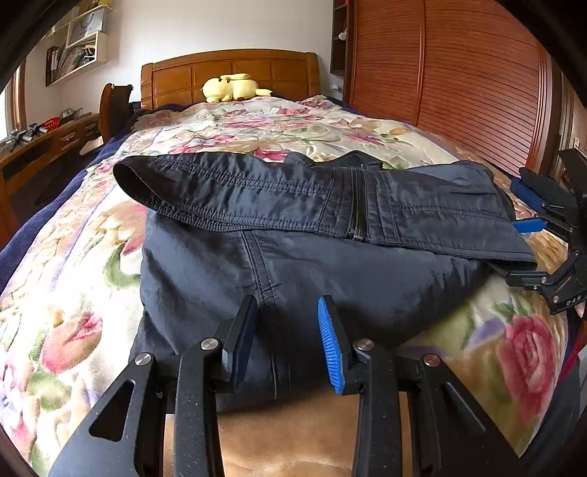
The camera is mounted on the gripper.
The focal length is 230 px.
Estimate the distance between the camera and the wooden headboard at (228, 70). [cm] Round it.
129 centimetres
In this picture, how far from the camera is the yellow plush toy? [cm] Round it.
119 centimetres
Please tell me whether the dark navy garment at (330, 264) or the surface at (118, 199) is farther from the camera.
the surface at (118, 199)
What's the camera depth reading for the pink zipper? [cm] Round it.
I can't answer that: there isn't a pink zipper in the photo.
